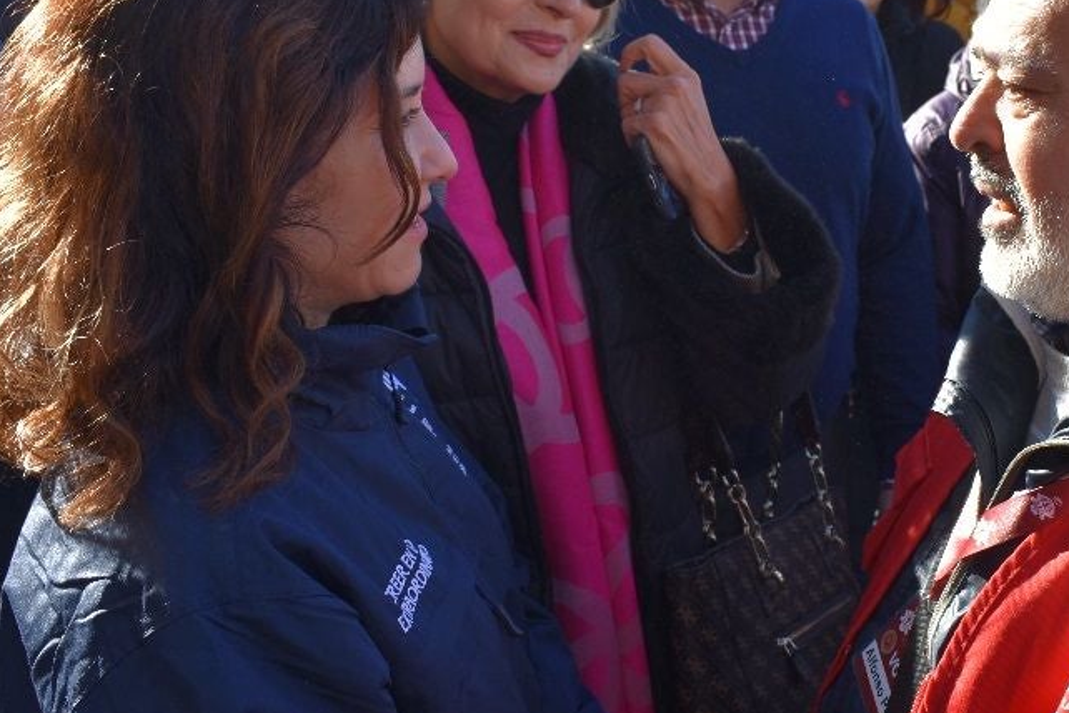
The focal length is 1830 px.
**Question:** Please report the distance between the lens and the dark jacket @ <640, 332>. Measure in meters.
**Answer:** About 1.52 meters.

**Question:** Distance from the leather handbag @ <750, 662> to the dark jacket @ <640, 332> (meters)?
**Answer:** About 0.28 meters.

